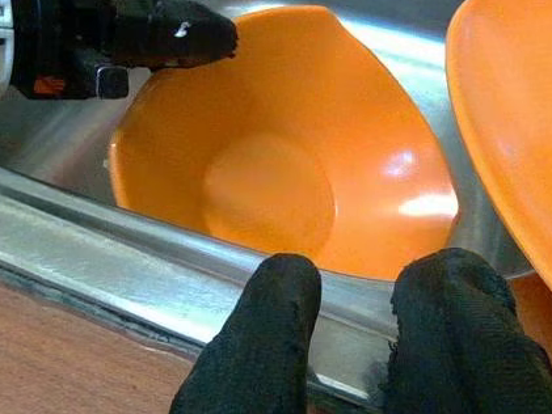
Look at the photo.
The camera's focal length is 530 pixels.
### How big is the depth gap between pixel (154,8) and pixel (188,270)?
82 millimeters more distance.

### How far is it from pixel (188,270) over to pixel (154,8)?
They're about 131 millimeters apart.

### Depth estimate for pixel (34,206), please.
Estimated at 157 millimeters.

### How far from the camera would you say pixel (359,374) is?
That's 114 millimeters.

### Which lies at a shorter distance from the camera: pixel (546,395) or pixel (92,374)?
Pixel (546,395), by the look of it.

